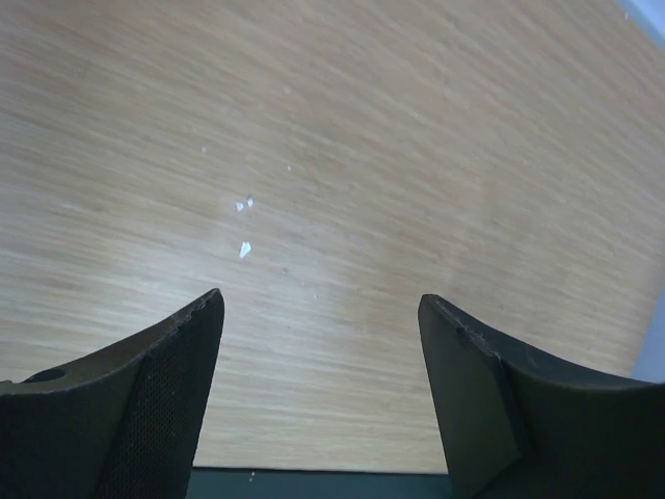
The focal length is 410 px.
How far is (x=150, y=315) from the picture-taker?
0.365m

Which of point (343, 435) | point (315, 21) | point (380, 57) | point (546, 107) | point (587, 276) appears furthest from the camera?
point (587, 276)

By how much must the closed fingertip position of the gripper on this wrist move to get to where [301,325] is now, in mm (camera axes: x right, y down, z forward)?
(-30, 60, 282)

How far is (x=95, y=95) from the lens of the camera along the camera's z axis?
322 mm

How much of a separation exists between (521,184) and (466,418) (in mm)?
504

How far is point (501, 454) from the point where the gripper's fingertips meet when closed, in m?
0.080

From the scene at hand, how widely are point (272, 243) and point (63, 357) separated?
0.204m

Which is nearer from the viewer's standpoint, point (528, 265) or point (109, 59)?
point (109, 59)

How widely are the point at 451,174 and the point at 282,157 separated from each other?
8.33 inches

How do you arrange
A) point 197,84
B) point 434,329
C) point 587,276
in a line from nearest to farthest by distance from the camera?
1. point 434,329
2. point 197,84
3. point 587,276

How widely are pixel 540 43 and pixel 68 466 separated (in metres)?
0.627

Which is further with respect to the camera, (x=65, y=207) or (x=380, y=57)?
(x=380, y=57)

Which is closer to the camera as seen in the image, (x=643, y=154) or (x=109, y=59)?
(x=109, y=59)

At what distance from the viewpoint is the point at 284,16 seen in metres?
0.376

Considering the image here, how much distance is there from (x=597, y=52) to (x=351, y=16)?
39.3 cm

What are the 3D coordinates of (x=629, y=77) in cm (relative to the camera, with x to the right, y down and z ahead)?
(44.4, -26.1, 60.5)

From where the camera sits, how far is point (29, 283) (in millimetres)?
322

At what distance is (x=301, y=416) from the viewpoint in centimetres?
44.9

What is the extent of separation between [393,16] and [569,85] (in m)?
0.292

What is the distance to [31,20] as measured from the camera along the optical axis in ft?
0.979

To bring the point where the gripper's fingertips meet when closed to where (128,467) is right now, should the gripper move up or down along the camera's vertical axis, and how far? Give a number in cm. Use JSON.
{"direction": "down", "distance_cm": 2.3}

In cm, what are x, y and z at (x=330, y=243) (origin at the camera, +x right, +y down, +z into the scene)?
(-0.3, -0.8, 43.2)

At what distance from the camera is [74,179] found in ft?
1.065

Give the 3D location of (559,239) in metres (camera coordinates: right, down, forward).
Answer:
(0.329, -0.018, 0.589)

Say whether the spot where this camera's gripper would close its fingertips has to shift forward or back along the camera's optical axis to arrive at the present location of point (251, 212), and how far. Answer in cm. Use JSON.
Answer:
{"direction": "forward", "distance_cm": 24.2}

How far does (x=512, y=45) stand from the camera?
0.499 meters

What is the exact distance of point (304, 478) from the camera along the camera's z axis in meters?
0.462
